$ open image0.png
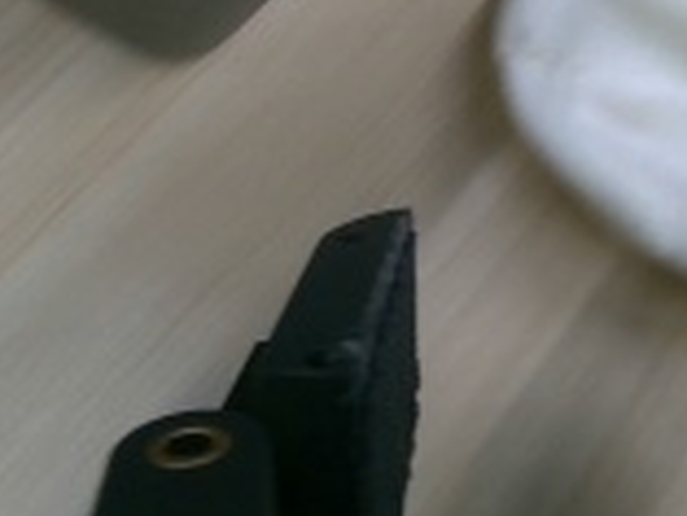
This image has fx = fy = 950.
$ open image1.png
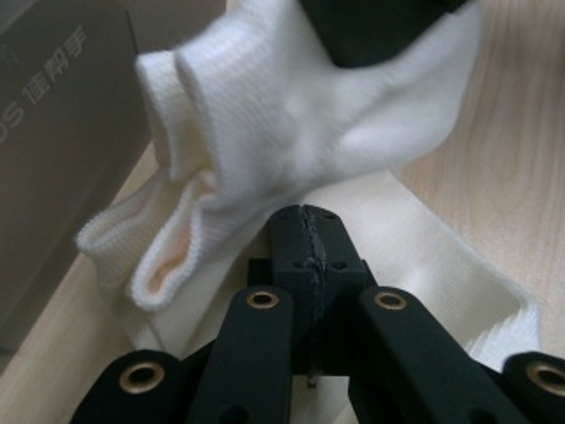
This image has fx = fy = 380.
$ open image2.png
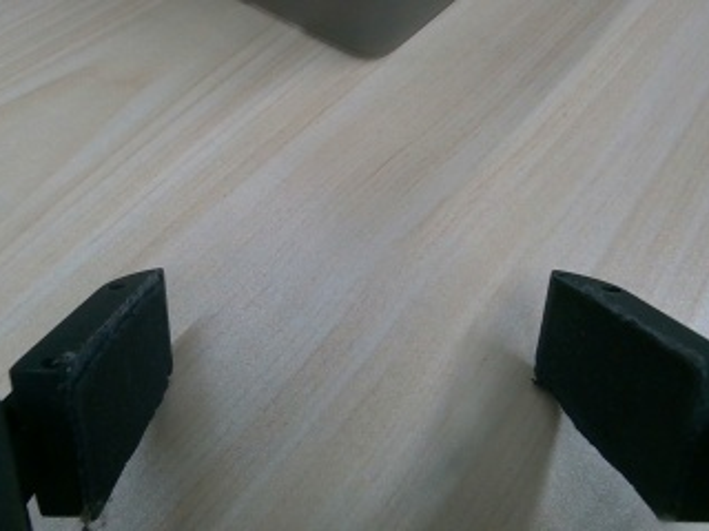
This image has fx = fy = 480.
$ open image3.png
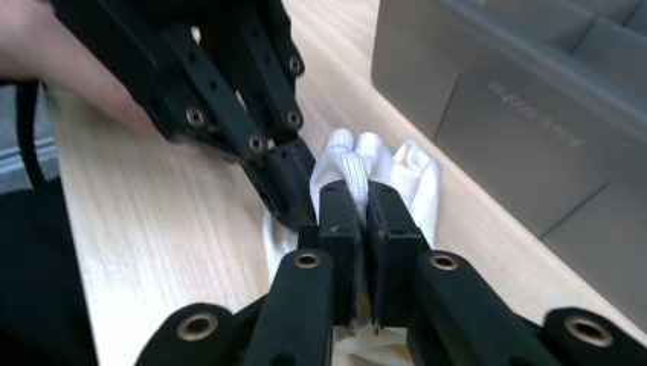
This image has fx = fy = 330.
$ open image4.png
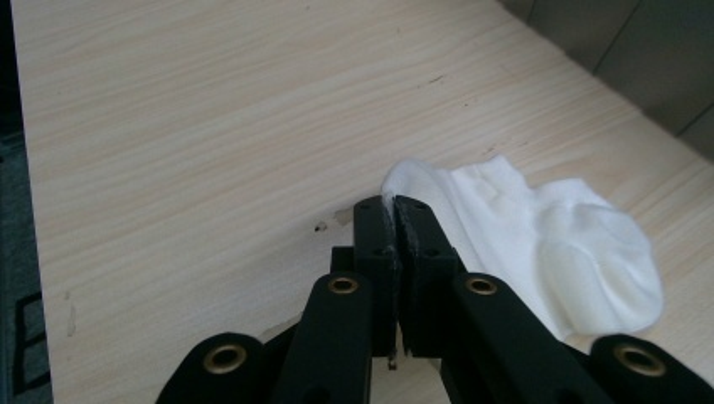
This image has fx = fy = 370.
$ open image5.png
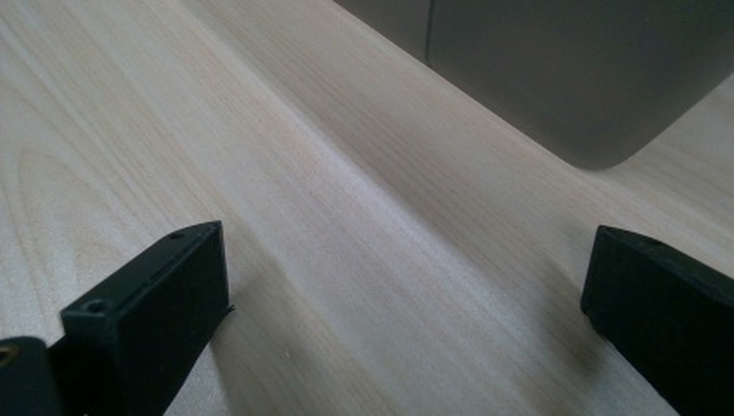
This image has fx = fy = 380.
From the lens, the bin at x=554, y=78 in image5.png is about 99 mm away.
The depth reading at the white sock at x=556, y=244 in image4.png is 163 mm.
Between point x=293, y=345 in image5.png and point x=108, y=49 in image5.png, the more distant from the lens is point x=108, y=49 in image5.png.
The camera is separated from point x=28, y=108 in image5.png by 128 mm.
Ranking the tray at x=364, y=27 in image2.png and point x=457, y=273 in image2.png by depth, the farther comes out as the tray at x=364, y=27 in image2.png.
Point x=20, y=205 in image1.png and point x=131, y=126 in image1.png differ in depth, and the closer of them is point x=20, y=205 in image1.png.
